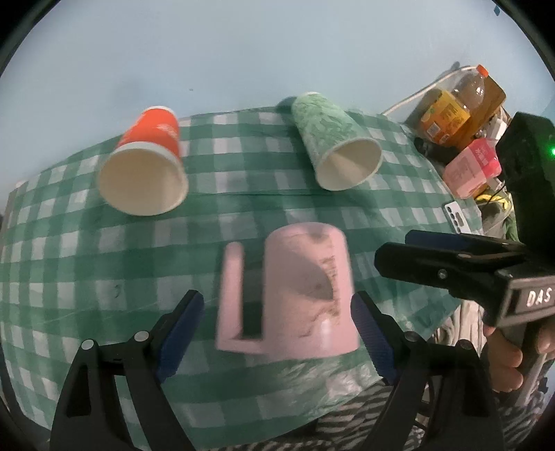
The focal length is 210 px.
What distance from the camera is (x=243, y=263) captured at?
0.653 feet

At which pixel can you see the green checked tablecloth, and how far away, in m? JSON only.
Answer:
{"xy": [104, 264], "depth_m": 0.163}

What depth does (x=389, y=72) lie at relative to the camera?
0.258 metres

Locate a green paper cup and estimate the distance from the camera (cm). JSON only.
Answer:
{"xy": [336, 142], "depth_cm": 19.2}

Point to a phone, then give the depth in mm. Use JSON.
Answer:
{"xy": [456, 217], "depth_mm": 302}

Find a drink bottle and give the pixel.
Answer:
[451,104]

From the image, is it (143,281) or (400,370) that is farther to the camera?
(143,281)

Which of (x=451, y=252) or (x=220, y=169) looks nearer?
(x=451, y=252)

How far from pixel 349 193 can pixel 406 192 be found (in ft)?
0.390

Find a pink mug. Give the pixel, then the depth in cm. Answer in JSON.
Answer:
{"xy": [305, 291], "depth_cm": 13.2}

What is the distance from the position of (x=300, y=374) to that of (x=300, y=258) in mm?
118

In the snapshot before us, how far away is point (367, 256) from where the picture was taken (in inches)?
9.11

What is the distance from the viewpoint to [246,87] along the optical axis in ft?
0.820

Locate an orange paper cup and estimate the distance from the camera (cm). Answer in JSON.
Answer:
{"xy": [147, 163], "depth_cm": 15.3}

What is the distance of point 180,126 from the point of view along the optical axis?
250mm

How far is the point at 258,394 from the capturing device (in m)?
0.152

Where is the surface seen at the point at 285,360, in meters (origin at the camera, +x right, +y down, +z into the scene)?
(0.009, 0.117, 0.171)

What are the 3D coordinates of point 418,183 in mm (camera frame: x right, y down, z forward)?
(255, -91, 313)

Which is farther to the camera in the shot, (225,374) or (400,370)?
(225,374)

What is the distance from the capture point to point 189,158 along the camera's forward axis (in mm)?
233

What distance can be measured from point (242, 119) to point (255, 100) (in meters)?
0.040

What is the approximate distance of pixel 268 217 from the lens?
0.735 feet

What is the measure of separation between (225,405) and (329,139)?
276 mm
